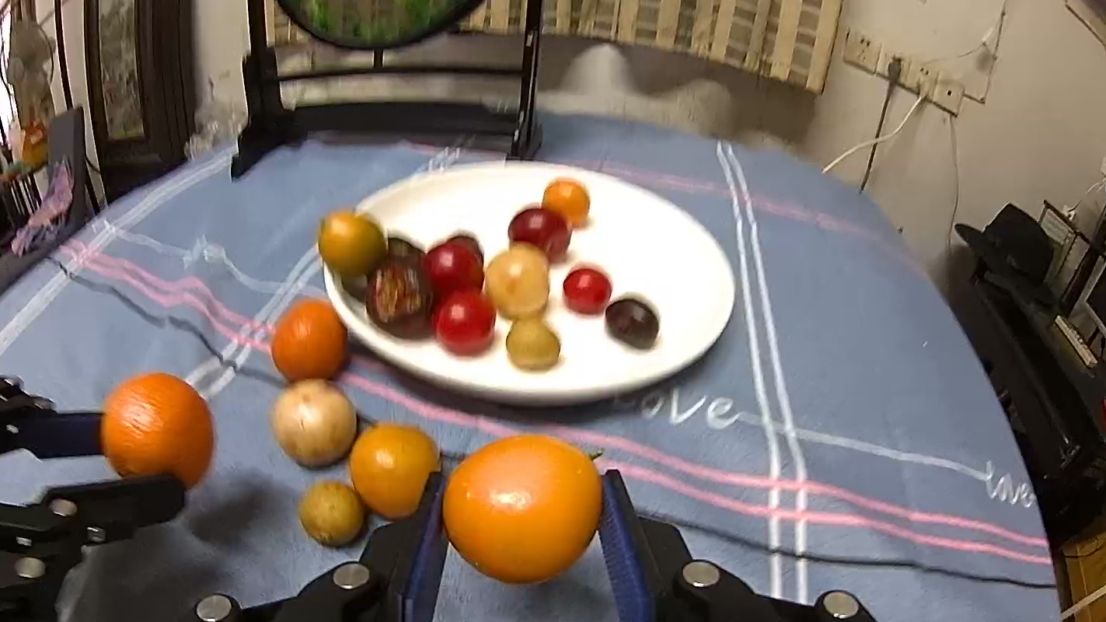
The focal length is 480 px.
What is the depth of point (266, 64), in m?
0.44
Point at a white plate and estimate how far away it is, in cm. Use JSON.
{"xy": [682, 354], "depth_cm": 22.5}
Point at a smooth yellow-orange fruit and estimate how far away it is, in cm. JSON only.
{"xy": [523, 508], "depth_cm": 9.8}
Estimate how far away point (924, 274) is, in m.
0.37
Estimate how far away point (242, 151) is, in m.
0.46
